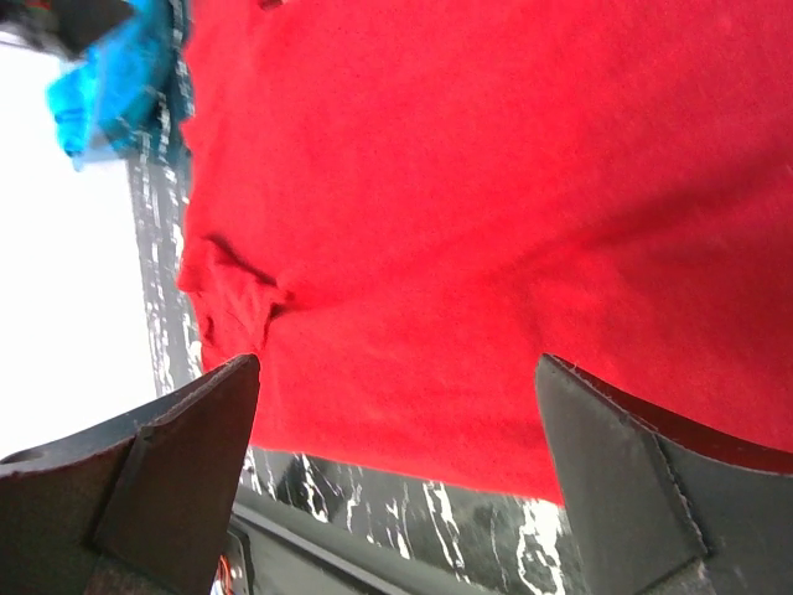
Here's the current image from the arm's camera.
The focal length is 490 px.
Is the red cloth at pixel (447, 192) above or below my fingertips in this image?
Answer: Above.
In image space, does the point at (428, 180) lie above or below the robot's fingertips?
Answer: Above.
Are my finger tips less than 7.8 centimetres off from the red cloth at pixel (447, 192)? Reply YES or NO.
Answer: NO.
